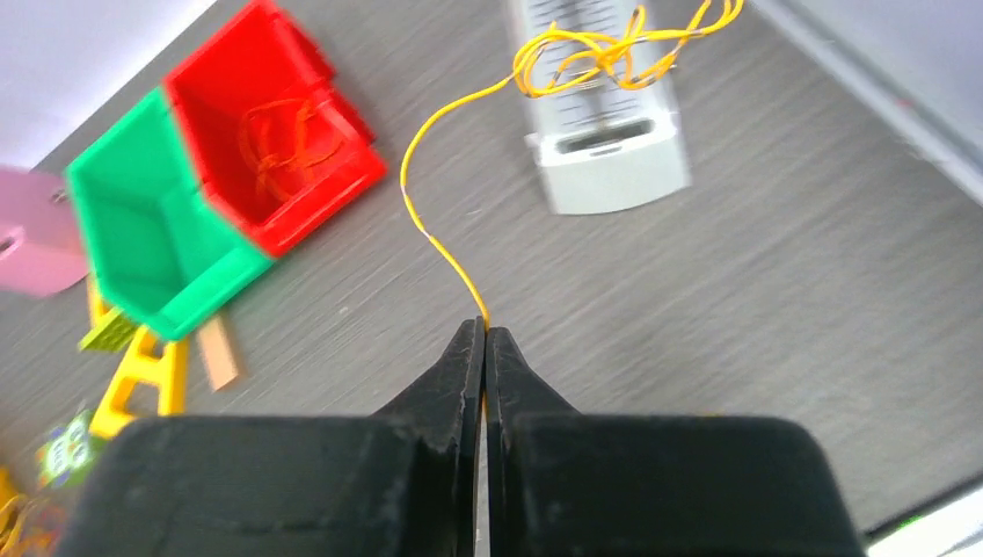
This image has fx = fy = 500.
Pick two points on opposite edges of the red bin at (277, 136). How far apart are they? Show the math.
Physical size ≈ 12.3 cm
Opposite edges: (200, 180), (329, 80)
Size in the image = √((329 - 200)² + (180 - 80)²) = 163 px
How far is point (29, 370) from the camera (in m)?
0.514
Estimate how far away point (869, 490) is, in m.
0.265
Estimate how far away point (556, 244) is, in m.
0.354
